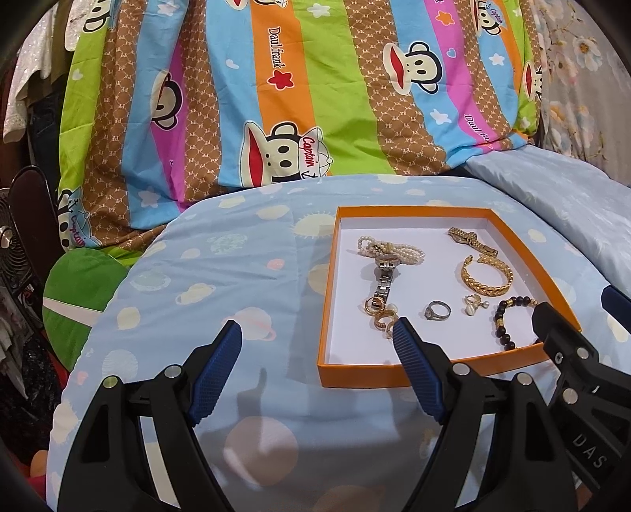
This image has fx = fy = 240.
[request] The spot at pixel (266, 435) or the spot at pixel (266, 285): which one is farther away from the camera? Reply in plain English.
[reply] The spot at pixel (266, 285) is the farther one.
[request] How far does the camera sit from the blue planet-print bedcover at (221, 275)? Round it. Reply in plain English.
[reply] Estimated at 10 inches.
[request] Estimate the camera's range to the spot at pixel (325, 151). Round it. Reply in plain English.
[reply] I'd say 21 inches.
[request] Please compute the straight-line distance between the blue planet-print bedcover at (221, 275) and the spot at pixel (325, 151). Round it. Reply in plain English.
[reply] I get 16 inches.
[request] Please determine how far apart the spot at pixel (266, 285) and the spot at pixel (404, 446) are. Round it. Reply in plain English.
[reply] About 7 inches, straight-line.
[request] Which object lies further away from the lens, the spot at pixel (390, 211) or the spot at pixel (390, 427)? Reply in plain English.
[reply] I'd go with the spot at pixel (390, 211).
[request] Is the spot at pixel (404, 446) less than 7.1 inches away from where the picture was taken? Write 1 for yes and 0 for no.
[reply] 1
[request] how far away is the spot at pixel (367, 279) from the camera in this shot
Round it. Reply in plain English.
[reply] Roughly 9 inches from the viewpoint.
